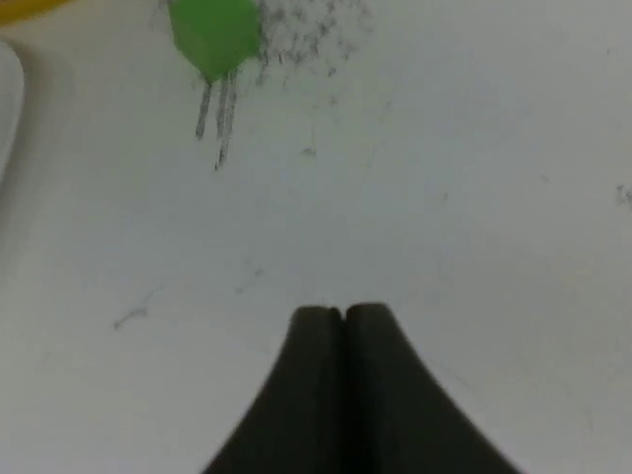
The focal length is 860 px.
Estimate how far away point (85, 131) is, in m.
0.451
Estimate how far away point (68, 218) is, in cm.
42.4
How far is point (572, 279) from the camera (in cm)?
40.6
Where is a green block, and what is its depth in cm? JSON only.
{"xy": [215, 21], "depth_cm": 44.5}
